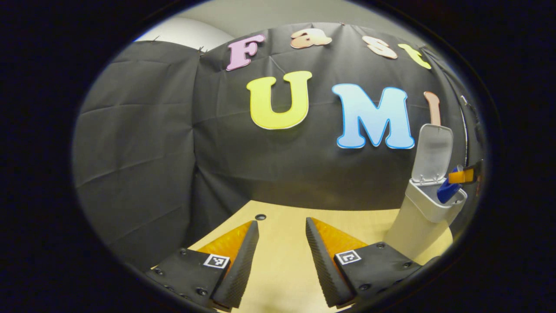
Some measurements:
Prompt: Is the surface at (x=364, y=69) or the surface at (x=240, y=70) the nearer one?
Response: surface at (x=364, y=69)

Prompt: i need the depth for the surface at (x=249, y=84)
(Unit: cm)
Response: 66.0

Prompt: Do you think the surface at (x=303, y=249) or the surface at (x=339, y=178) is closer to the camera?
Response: surface at (x=303, y=249)

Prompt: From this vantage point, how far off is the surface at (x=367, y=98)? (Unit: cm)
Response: 48.0

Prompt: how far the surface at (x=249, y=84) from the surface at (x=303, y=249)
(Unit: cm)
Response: 95.0

